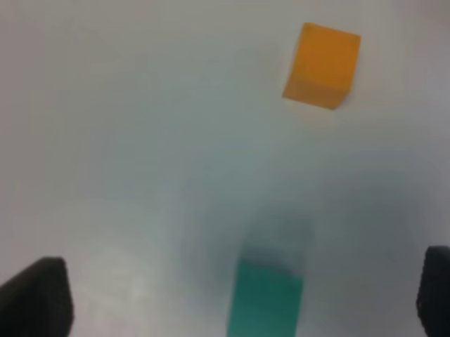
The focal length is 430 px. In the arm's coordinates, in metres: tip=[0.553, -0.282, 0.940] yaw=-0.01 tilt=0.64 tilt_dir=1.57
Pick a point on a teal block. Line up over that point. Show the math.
Teal block: at (267, 298)
Going straight down, the gripper lands at: (222, 274)
Error right in the image ≈ 0.026 m
Error up in the image ≈ -0.014 m
Image right, in the arm's axes = (cos(yaw), sin(yaw)) = (cos(-0.01), sin(-0.01)) = (1.000, -0.010)
Image up, in the arm's axes = (-sin(yaw), cos(yaw)) = (0.010, 1.000)
Move = error right · image right + error up · image up = 0.026 · (1.000, -0.010) + (-0.014) · (0.010, 1.000) = (0.026, -0.014) m
Goal = tip + move = (0.553, -0.282) + (0.026, -0.014) = (0.579, -0.296) m
Distance to move = √(0.026² + (-0.014)²) = 0.030 m
Lined up already (within 0.02 m)? 0.030 ≥ 0.02, so no
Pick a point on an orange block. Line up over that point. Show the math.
Orange block: at (323, 64)
Going straight down, the gripper lands at: (222, 274)
Error right in the image ≈ 0.067 m
Error up in the image ≈ 0.135 m
Image right, in the arm's axes = (cos(yaw), sin(yaw)) = (cos(-0.01), sin(-0.01)) = (1.000, -0.010)
Image up, in the arm's axes = (-sin(yaw), cos(yaw)) = (0.010, 1.000)
Move = error right · image right + error up · image up = 0.067 · (1.000, -0.010) + 0.135 · (0.010, 1.000) = (0.068, 0.134) m
Goal = tip + move = (0.553, -0.282) + (0.068, 0.134) = (0.621, -0.148) m
Distance to move = √(0.068² + 0.134²) = 0.150 m
Lined up already (within 0.02 m)? 0.150 ≥ 0.02, so no
